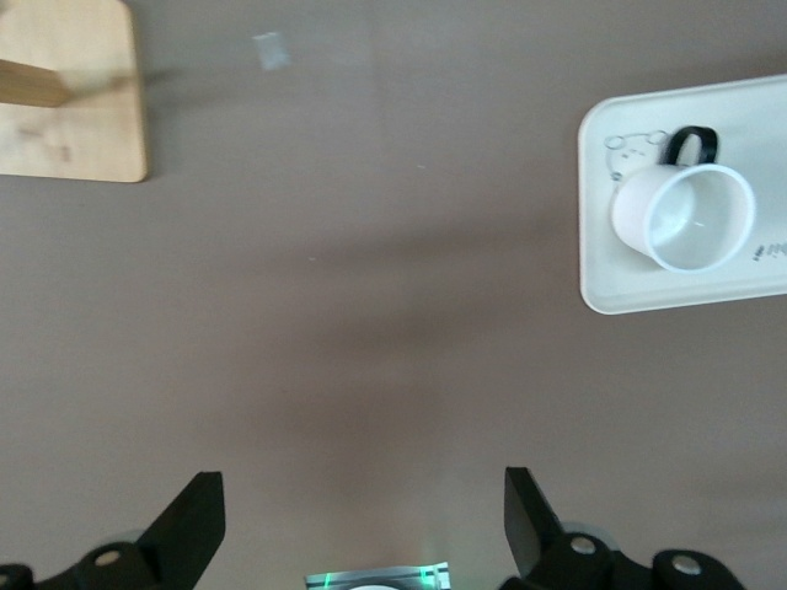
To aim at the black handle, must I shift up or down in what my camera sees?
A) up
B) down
A) up
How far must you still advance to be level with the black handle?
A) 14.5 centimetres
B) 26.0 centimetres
B) 26.0 centimetres
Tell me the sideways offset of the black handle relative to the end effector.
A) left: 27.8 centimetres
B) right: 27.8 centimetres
B) right: 27.8 centimetres
